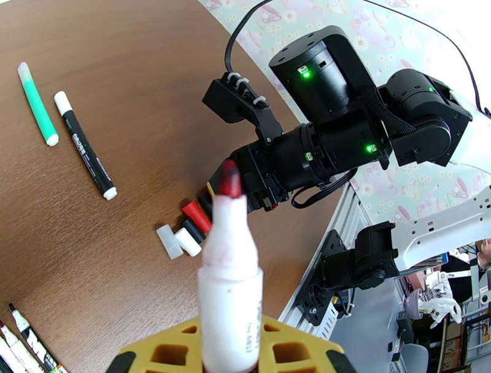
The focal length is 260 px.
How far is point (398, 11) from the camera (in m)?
0.372
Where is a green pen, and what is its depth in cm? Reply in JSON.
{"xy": [45, 124], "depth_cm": 20.8}
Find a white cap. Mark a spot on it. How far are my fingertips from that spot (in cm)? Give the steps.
Where the fingertips would meet: pixel (239, 321), depth ≈ 9.0 cm
White cap: pixel (186, 241), depth ≈ 27.5 cm
Ahead = object depth - fingertip depth = 27.5 - 9.0 = 18.5 cm
Right of the fingertips ≈ -5.2 cm
Down from the fingertips ≈ 0.2 cm
Distance = √(ahead² + right² + down²) = √(18.5² + (-5.2)² + 0.2²) = 19.2 cm
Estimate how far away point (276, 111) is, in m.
0.533
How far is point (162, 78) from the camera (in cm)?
35.7
